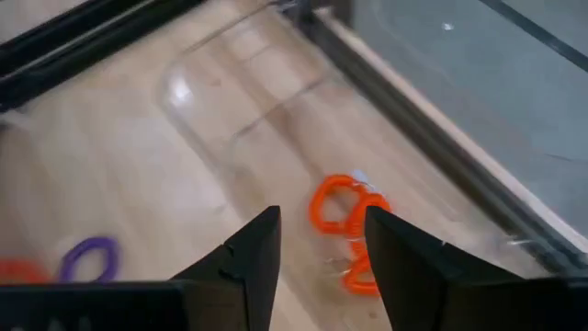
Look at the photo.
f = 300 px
What depth would a depth sensor at the camera report for the point at (398, 225)? No need to be exact. About 3 in
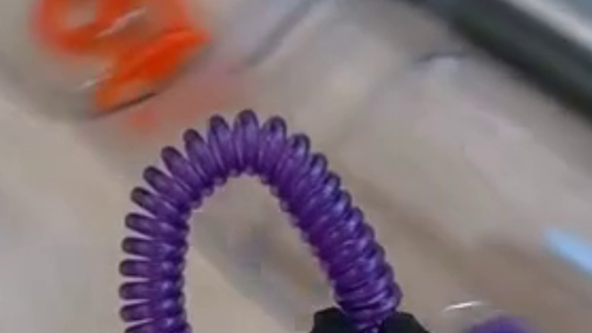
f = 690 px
What depth would a depth sensor at the camera report for the point at (117, 34)? No need to be exact. About 13 in
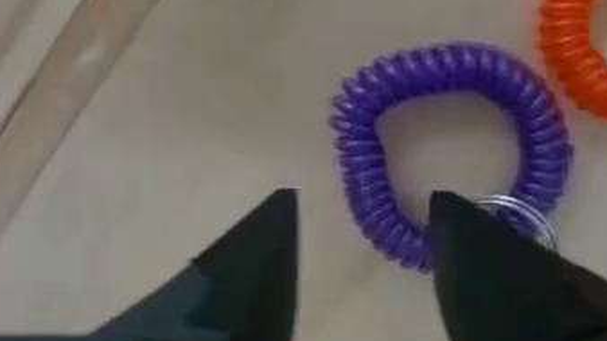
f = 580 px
What depth would a depth sensor at the camera report for the point at (365, 192)? No need to be exact. About 5 in
